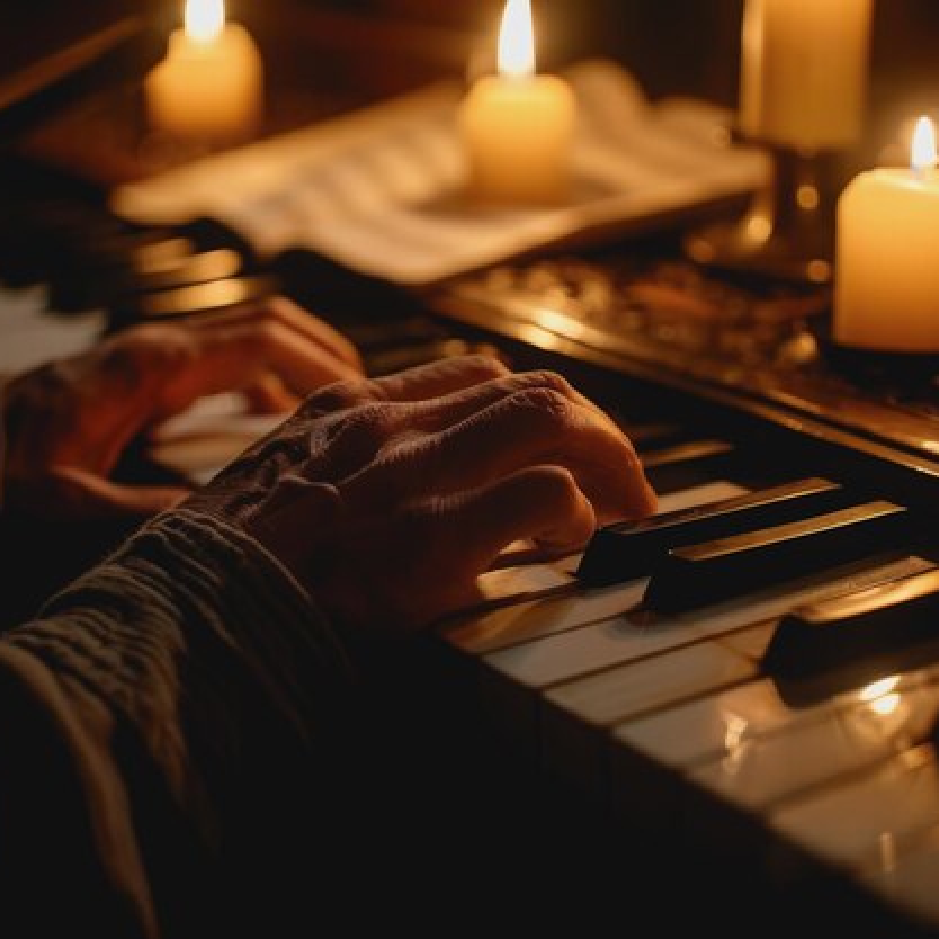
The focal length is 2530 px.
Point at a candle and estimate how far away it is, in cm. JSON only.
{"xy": [910, 257], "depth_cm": 83.2}
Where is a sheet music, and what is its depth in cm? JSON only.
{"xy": [419, 181], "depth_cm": 113.3}
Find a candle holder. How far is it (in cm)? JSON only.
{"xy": [780, 224], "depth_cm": 101.1}
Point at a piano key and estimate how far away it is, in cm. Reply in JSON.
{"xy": [777, 714], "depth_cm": 64.3}
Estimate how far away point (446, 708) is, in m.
0.694
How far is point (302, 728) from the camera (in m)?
0.687
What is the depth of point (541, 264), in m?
1.023
